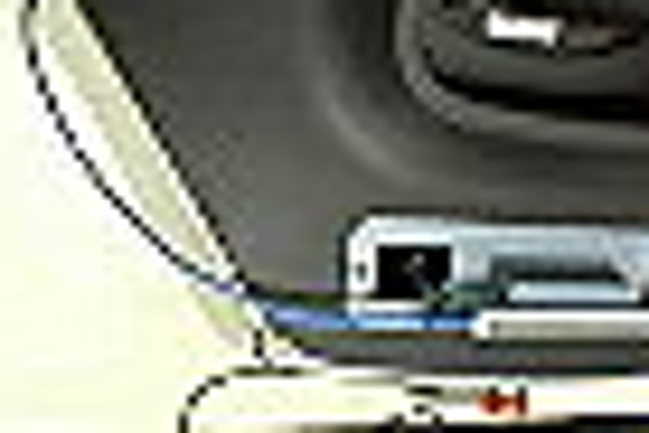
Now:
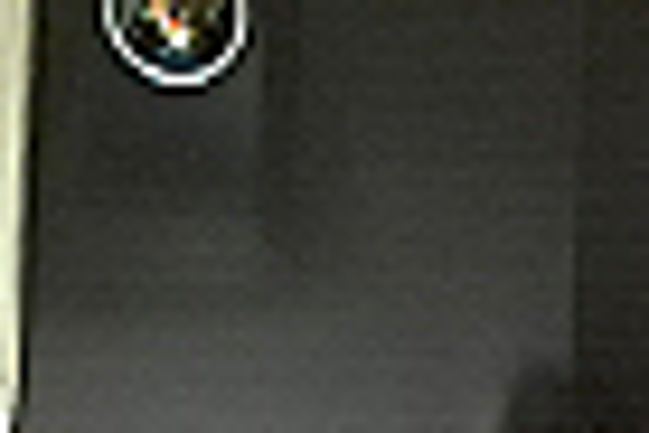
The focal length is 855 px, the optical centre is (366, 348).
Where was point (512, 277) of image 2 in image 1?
out of view
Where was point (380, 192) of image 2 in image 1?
out of view
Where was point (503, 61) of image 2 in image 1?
out of view
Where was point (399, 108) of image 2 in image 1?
out of view
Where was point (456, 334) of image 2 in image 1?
out of view
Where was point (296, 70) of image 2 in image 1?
out of view
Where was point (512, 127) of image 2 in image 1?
out of view
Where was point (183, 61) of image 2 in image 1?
out of view
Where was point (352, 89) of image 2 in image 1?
out of view
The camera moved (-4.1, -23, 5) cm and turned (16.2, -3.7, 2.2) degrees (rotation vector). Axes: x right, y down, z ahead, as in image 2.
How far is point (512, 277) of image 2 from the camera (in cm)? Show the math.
Same point in image 1: out of view, so can't triangulate
Depth ≈ 35.7 cm
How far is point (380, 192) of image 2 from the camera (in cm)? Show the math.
Same point in image 1: out of view, so can't triangulate
Depth ≈ 34.7 cm
